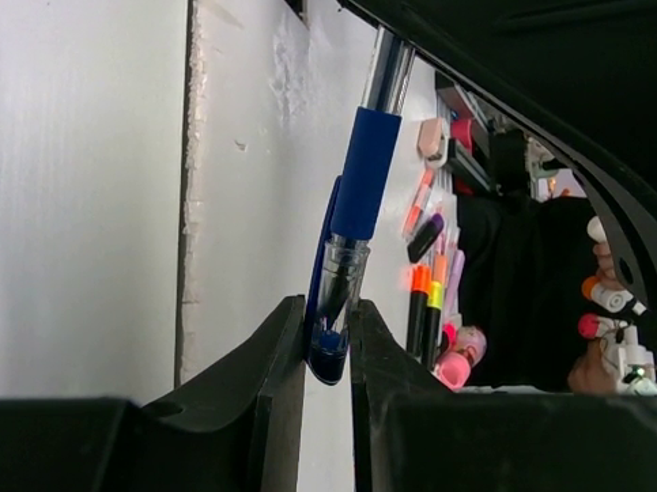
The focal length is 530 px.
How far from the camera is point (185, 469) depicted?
49mm

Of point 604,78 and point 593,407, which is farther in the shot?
point 604,78

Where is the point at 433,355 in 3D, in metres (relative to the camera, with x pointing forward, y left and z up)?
(0.630, -0.125, -0.130)

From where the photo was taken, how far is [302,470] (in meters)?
0.384

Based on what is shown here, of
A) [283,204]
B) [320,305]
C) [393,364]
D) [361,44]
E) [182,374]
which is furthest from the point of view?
[361,44]

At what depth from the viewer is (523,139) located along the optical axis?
101.0cm

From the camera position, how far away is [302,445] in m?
0.385

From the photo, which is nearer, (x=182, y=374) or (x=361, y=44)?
(x=182, y=374)

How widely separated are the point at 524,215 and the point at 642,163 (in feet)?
3.074

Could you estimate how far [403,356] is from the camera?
0.322ft

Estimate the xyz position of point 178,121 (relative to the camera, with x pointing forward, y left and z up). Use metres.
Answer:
(0.290, 0.080, 0.067)

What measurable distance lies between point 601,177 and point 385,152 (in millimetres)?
45

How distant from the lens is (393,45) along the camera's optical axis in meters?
0.109

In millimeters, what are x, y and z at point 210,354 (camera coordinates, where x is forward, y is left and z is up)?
(299, 66, -60)

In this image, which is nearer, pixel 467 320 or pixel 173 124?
pixel 173 124

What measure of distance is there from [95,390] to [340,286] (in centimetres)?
16.1

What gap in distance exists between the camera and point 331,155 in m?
0.449

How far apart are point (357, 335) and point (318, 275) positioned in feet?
0.066

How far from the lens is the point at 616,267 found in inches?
5.82

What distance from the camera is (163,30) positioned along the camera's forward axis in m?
0.283

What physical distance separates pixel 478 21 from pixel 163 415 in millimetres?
88

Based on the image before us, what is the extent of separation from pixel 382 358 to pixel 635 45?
0.244 ft

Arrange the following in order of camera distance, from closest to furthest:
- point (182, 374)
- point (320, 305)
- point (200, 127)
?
point (320, 305), point (182, 374), point (200, 127)
